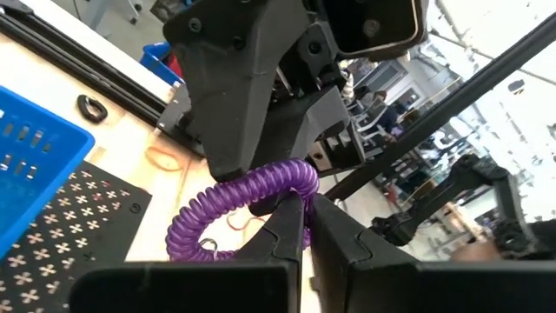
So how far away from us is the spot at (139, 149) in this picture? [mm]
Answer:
About 477 mm.
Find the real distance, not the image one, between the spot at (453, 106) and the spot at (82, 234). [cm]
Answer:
Roughly 66.6 cm in a straight line.
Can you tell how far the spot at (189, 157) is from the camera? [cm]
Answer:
About 56.2 cm.
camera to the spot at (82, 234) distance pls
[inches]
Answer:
Its depth is about 7.7 in.
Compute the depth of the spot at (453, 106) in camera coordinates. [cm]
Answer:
It's about 59.4 cm away.
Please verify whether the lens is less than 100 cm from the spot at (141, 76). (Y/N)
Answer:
Y
